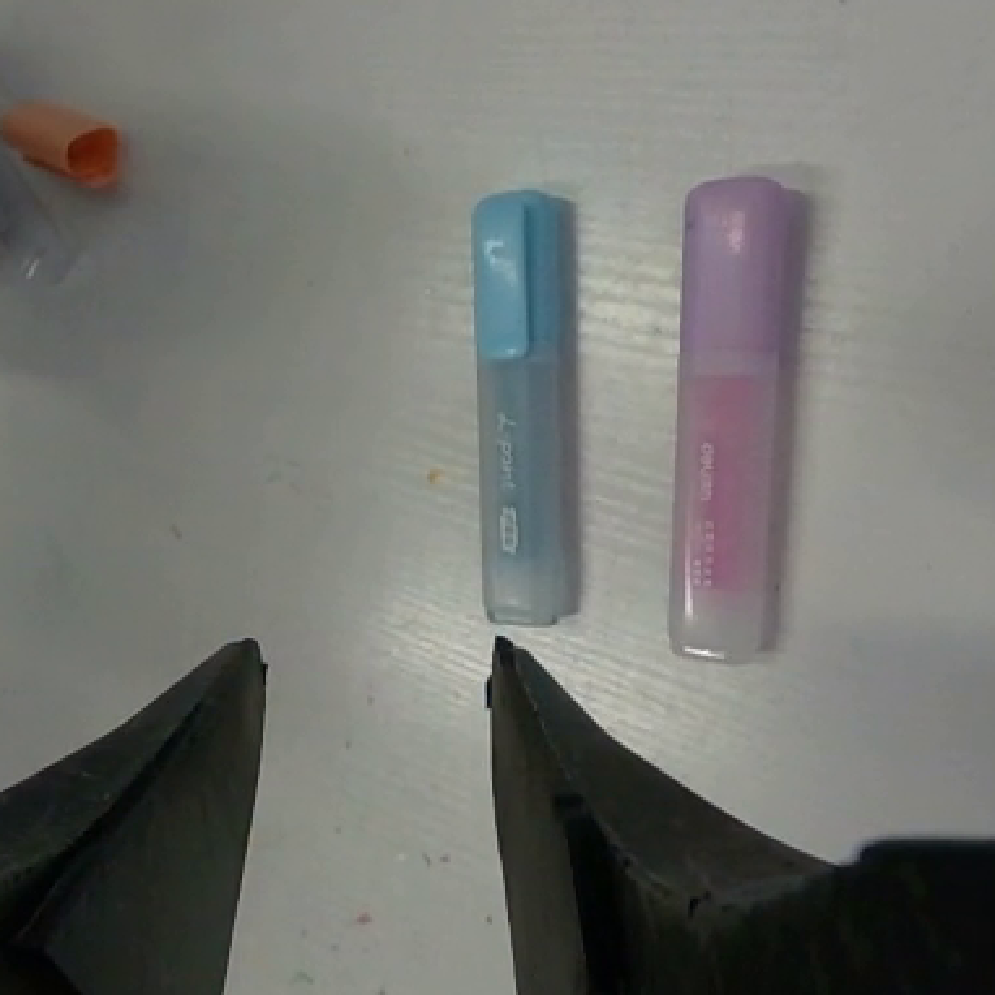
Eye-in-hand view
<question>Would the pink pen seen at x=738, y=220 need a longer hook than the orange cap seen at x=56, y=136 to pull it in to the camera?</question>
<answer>no</answer>
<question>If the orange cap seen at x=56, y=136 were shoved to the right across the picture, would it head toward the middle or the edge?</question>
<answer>the middle</answer>
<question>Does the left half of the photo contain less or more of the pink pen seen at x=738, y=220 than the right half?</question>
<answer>less</answer>
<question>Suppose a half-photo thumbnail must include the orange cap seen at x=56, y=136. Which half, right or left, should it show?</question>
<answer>left</answer>
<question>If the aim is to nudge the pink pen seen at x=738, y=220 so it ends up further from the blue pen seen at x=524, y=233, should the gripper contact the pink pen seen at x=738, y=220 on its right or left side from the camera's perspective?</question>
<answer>left</answer>
